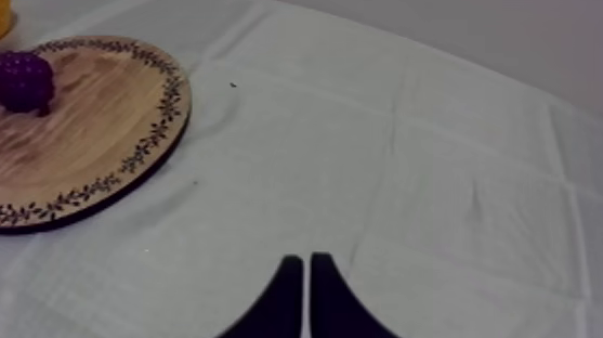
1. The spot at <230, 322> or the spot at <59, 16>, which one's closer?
The spot at <230, 322>.
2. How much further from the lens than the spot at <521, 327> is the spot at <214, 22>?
23.4 centimetres.
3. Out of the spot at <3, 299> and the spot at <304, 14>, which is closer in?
The spot at <3, 299>.
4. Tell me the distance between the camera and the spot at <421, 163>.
39.5 centimetres.
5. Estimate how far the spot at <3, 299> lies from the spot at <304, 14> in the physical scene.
51.2 centimetres.
